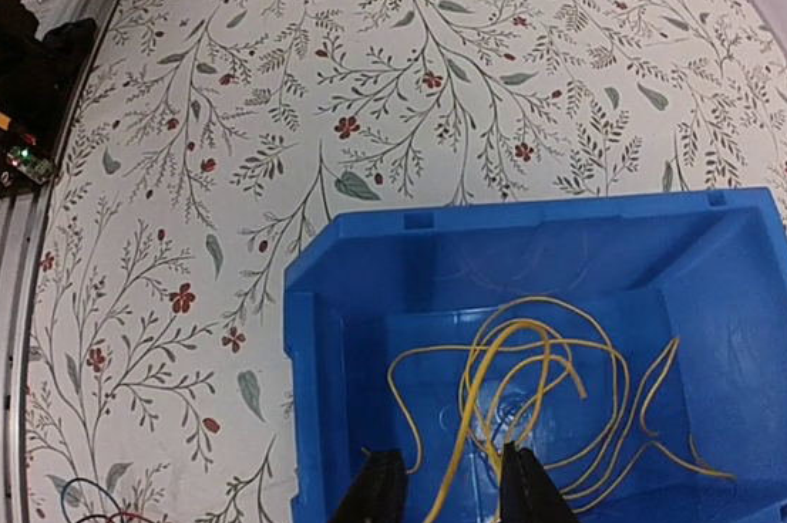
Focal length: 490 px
How much left-right adjustment before the fingers are lined up with the blue plastic three-compartment bin near (x=695, y=267)? I need it in centimeters. Count right as positive.
14.4
Still short of the blue plastic three-compartment bin near (x=695, y=267) after the jaws advance 7.5 cm straight ahead?
Yes.
